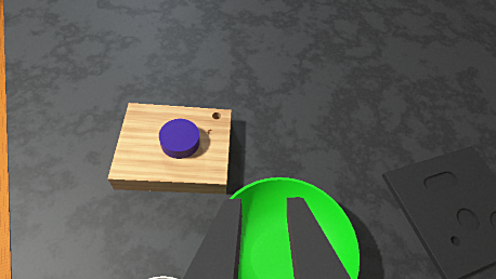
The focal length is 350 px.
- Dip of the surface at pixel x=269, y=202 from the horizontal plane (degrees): 49
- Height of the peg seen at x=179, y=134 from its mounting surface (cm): 1.9
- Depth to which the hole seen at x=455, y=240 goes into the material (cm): 0.8
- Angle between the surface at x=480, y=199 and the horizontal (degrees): 0
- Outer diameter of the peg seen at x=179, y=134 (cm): 5.1
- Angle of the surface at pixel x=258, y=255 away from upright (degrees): 90
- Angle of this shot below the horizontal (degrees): 57
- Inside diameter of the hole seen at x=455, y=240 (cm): 1.3
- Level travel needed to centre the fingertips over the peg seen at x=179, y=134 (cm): 22.6
